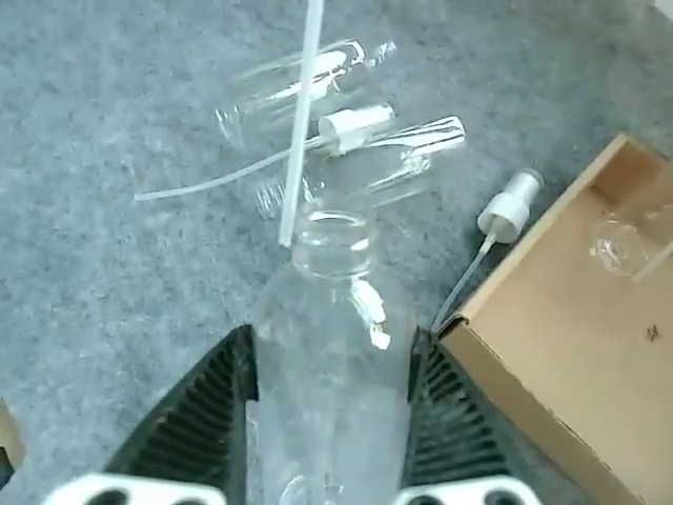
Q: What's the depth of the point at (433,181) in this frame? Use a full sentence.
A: The camera sees the point at (433,181) at a depth of 274 millimeters.
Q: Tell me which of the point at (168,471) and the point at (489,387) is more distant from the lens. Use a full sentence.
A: Given the point at (168,471) and the point at (489,387), the farther one from the lens is the point at (489,387).
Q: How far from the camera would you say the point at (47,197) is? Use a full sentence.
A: The distance between the lens and the point at (47,197) is 237 millimeters.
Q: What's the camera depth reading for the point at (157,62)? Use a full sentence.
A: From where the picture was taken, the point at (157,62) is about 283 millimeters away.
